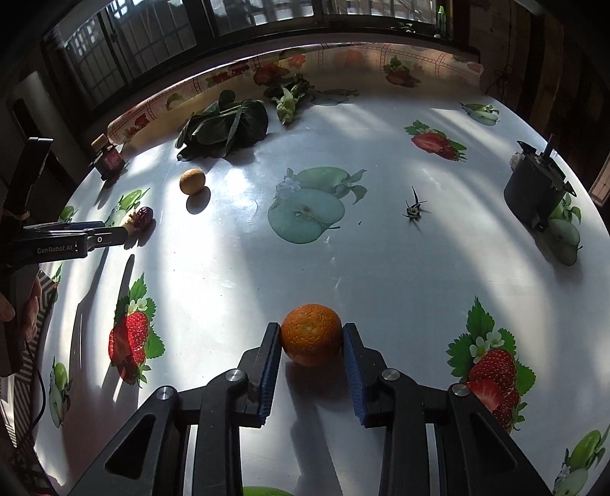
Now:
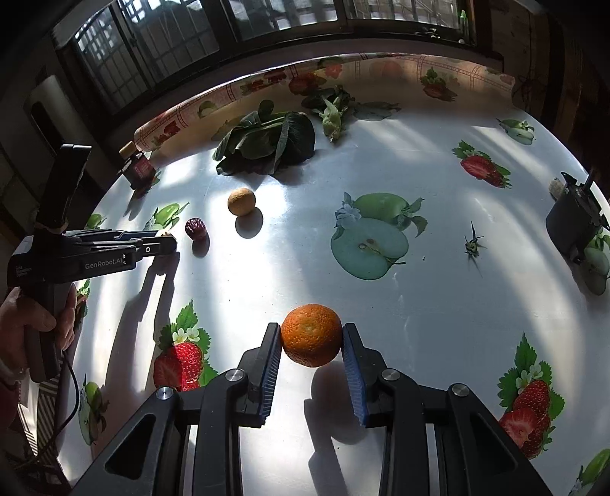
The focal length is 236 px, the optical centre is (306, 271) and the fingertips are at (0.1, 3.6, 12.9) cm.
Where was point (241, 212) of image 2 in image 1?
[192, 190]
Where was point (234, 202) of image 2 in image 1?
[185, 181]
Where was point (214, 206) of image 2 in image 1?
[170, 189]
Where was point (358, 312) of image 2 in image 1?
[288, 274]
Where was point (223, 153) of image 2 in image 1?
[183, 140]
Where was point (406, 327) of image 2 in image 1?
[337, 287]
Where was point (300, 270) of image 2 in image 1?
[238, 238]
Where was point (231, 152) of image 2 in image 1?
[189, 139]
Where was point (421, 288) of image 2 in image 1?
[354, 250]
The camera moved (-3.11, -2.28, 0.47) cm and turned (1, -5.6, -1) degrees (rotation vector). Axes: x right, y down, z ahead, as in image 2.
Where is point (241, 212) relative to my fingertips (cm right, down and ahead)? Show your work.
Same point in image 1: (192, 190)
Lens distortion: too large to triangulate
Depth by eye ≈ 21.2 cm
Right of the camera ≈ -6.2 cm
Down from the camera ≈ -5.6 cm
Offset = (right, down, depth) - fingertips = (-6.2, -5.6, 21.2) - (0.1, 3.6, 12.9) = (-6.3, -9.2, 8.3) cm
Between the fingers? no
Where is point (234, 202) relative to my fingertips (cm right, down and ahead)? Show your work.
Same point in image 1: (185, 181)
Lens distortion: too large to triangulate
Depth by eye ≈ 20.6 cm
Right of the camera ≈ -6.7 cm
Down from the camera ≈ -6.4 cm
Offset = (right, down, depth) - fingertips = (-6.7, -6.4, 20.6) - (0.1, 3.6, 12.9) = (-6.8, -10.0, 7.7) cm
Between the fingers? no
